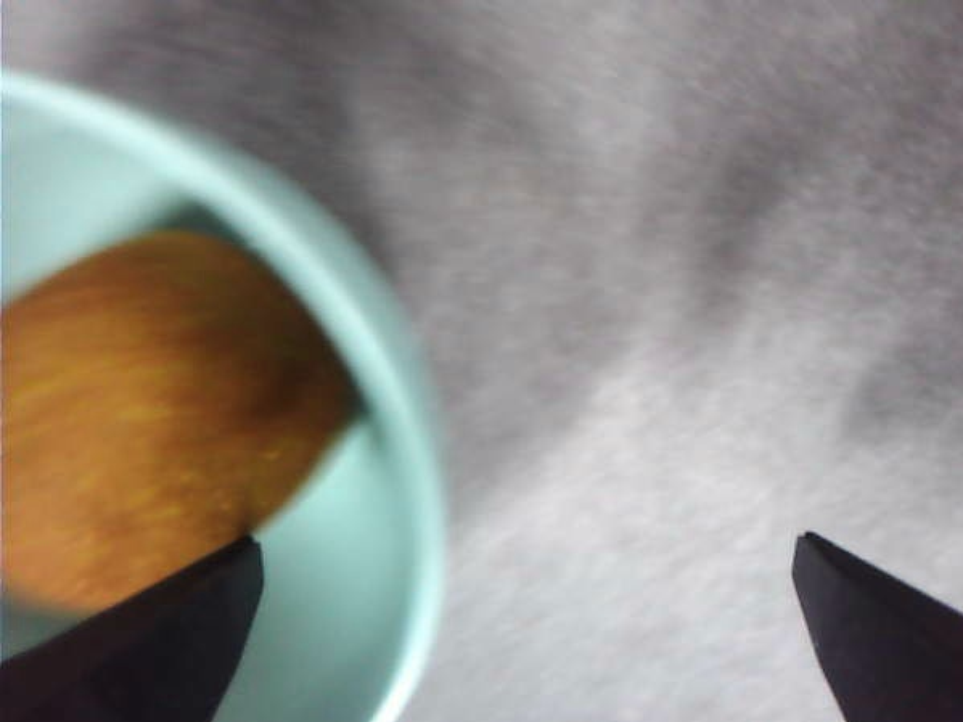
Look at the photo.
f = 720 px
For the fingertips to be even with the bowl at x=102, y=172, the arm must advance 40 millimetres.
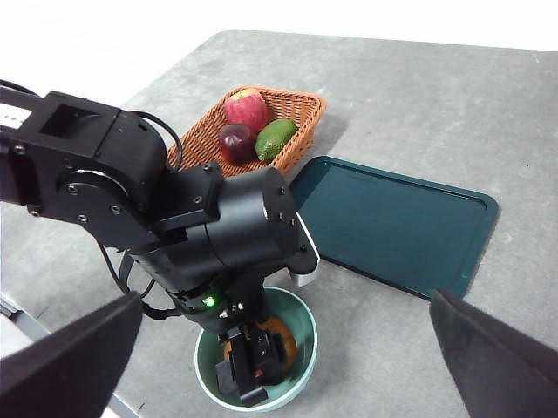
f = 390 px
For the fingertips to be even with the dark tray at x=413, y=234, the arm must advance 329 millimetres.
